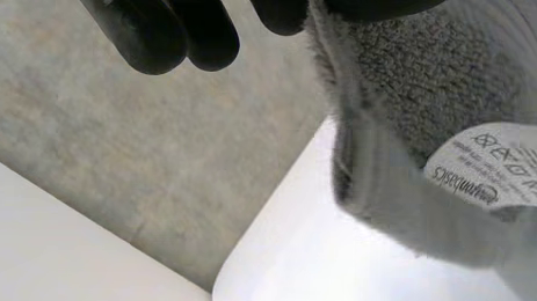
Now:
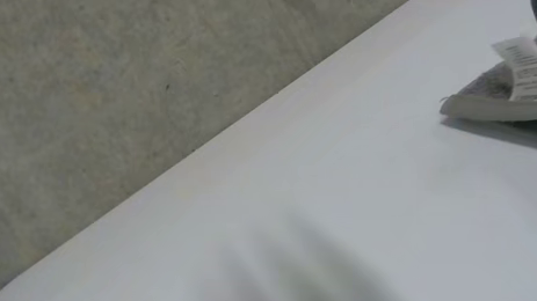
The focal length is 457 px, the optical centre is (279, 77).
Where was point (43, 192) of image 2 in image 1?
[222, 185]
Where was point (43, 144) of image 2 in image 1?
[207, 145]
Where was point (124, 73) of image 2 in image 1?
[249, 65]
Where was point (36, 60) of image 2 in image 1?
[177, 79]
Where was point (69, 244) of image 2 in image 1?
[258, 220]
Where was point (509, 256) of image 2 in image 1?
out of view
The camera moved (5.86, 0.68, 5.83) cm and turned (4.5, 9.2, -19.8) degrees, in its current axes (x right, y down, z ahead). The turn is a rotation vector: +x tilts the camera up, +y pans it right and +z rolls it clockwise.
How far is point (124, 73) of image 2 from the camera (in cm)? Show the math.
Same point in image 1: (249, 65)
Lens distortion: small
With the camera's turn undone = (249, 65) rotated by (-4.5, -9.2, 19.8) degrees = (175, 78)
Disparity in x = 175 - 124 = 51 px
Pixels from centre = 175 - 279 = -104 px
Depth = (focal length * move right - pixels from centre * move ahead) / disparity = (457 * 5.86 - (-104) * 5.83) / 51 = (2678.02 - (-606.32)) / 51 = 3284.34 / 51 = 64.4 cm
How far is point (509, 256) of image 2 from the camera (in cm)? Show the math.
Same point in image 1: out of view, so can't triangulate
Depth ~ 26.1 cm
